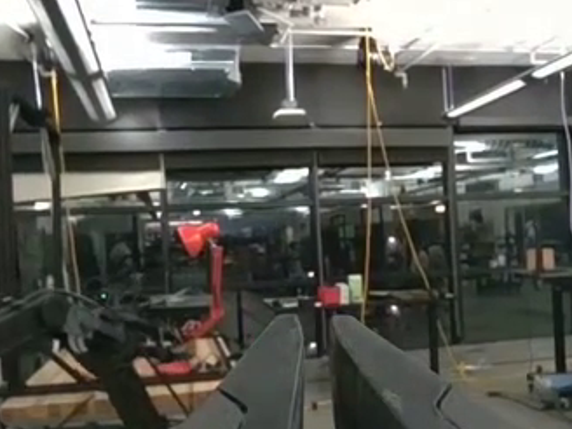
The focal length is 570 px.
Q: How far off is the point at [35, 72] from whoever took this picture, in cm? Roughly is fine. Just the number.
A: 394
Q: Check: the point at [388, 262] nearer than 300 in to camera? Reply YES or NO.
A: YES
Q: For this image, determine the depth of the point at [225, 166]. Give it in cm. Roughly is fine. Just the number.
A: 488
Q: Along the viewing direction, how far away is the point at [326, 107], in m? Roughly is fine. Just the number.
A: 5.03
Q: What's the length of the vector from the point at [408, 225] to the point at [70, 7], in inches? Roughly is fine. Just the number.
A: 134
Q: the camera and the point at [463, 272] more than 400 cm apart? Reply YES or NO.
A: YES
